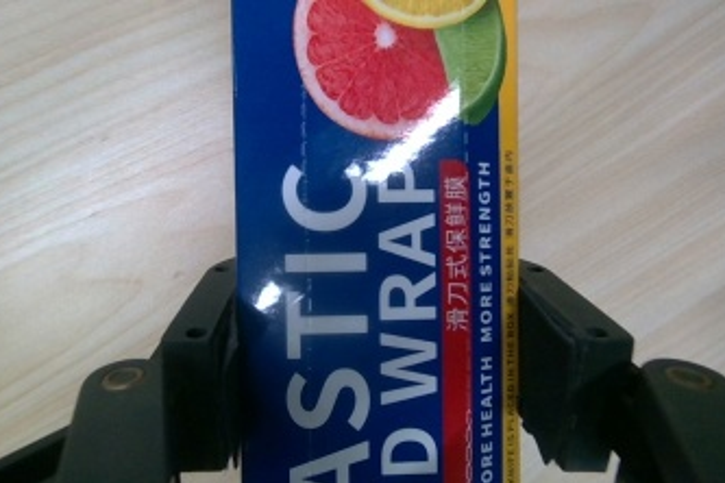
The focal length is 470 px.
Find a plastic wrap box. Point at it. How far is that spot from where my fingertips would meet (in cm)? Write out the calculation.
Where the fingertips would meet: at (367, 292), depth ≈ 11.4 cm
Plastic wrap box: at (371, 270), depth ≈ 8.1 cm
Ahead = object depth - fingertip depth = 8.1 - 11.4 = -3.3 cm
Right of the fingertips ≈ -0.2 cm
Down from the fingertips ≈ -0.6 cm
Total distance = sqrt(ahead^2 + right^2 + down^2) = sqrt((-3.3)^2 + (-0.2)^2 + (-0.6)^2) = 3.4 cm
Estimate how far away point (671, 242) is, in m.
0.212
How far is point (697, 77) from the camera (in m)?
0.205
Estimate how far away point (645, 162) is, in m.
0.205
